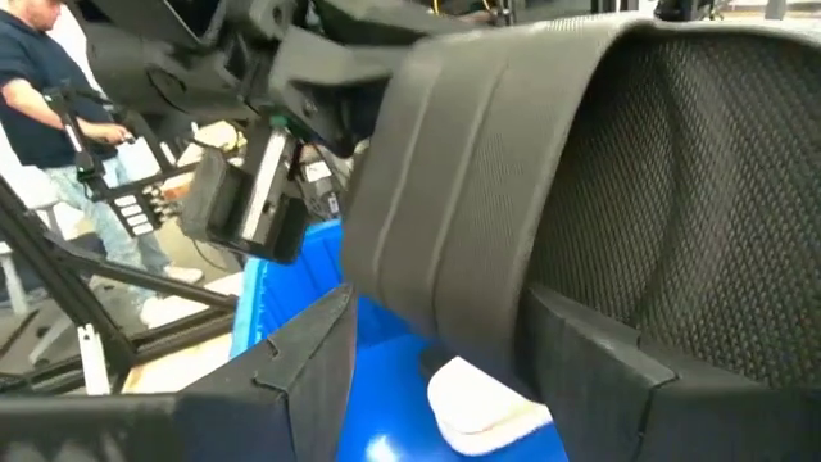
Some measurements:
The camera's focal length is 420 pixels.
**Question:** To aim at the slide at <513, 167>, where should the TCP go, across and up or down in m?
**Answer:** right: 0.015, up: 0.034

**Question:** How far from the camera would you say the slide at <513, 167> is in m? Just the number.
**Answer:** 0.102

